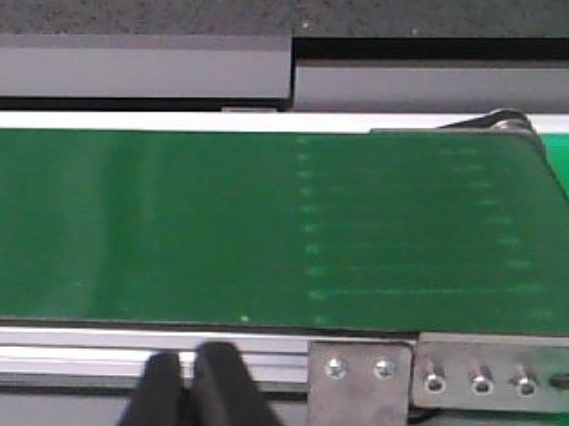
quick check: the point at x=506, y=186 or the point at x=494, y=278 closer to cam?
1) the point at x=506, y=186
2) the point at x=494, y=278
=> 2
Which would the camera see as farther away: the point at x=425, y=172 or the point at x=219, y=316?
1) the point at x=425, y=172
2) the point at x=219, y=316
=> 1
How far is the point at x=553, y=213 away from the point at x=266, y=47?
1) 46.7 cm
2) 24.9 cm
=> 2
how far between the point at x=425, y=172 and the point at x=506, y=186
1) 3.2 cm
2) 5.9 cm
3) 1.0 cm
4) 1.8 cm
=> 1
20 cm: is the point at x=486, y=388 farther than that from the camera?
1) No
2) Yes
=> 2
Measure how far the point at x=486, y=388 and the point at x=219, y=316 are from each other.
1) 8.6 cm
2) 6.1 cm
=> 1
